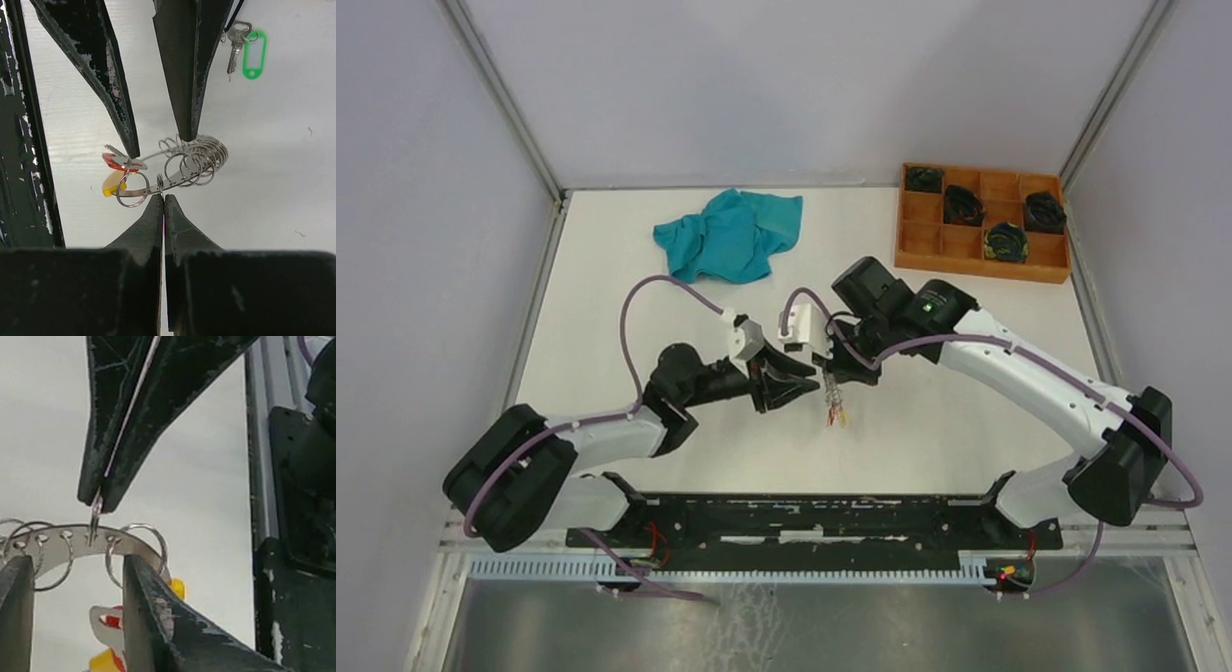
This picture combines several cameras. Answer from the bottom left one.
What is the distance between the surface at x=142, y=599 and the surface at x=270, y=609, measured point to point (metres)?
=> 0.301m
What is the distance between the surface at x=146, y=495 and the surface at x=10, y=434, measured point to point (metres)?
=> 0.118m
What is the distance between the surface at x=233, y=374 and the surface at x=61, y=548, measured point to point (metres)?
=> 0.466m
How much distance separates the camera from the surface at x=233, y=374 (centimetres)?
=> 60.6cm
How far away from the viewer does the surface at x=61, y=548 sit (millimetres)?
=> 178mm
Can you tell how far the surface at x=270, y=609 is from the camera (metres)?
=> 0.397m
